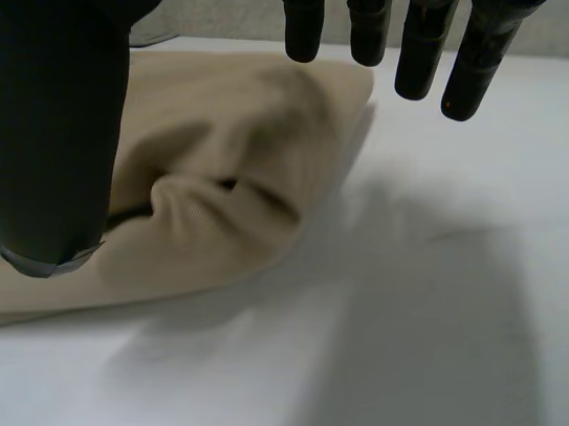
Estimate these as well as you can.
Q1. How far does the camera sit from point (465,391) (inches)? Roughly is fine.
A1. About 5 inches.

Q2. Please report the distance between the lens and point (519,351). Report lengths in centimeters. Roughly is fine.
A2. It's roughly 13 centimeters from the lens.

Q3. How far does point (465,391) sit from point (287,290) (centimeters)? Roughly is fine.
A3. approx 7 centimeters

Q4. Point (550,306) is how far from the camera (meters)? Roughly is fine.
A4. I'd estimate 0.14 meters.

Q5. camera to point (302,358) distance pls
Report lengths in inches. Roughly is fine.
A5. It's roughly 5 inches from the lens.

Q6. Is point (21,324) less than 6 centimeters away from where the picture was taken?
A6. No.

